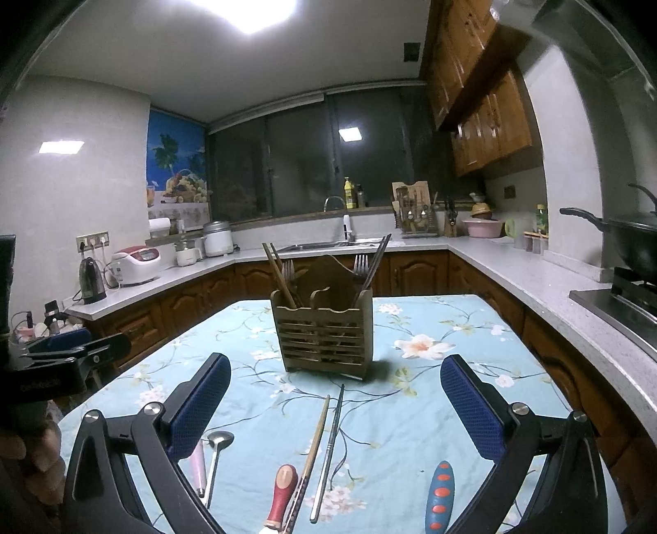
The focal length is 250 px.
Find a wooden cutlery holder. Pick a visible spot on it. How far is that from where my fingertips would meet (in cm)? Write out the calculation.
Where the fingertips would meet: at (336, 351), depth ≈ 12.9 cm
Wooden cutlery holder: at (318, 338), depth ≈ 38.0 cm
Forward = object depth - fingertip depth = 38.0 - 12.9 = 25.1 cm
Right of the fingertips ≈ -2.5 cm
Down from the fingertips ≈ 5.0 cm
Distance = √(forward² + right² + down²) = √(25.1² + (-2.5)² + 5.0²) = 25.7 cm
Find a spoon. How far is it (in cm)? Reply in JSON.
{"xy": [220, 440], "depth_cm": 25.0}
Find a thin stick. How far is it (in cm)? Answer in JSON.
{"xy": [299, 493], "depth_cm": 18.0}
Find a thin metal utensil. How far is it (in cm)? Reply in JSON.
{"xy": [338, 408], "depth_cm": 31.0}
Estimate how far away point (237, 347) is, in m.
0.51
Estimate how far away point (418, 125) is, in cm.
183.1
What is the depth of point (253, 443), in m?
0.25
